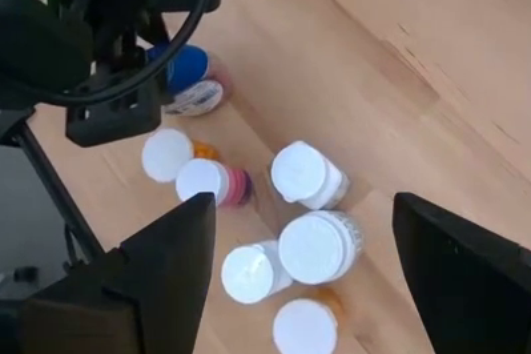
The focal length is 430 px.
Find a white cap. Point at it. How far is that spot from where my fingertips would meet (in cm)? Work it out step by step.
Where the fingertips would meet: pixel (310, 209), depth ≈ 10.9 cm
White cap: pixel (305, 322), depth ≈ 30.0 cm
Forward = object depth - fingertip depth = 30.0 - 10.9 = 19.1 cm
Right of the fingertips ≈ 1.5 cm
Down from the fingertips ≈ 11.2 cm
Straight-line distance = √(forward² + right² + down²) = √(19.1² + 1.5² + 11.2²) = 22.2 cm
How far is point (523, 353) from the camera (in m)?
0.062
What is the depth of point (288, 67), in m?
0.411
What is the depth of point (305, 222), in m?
0.286
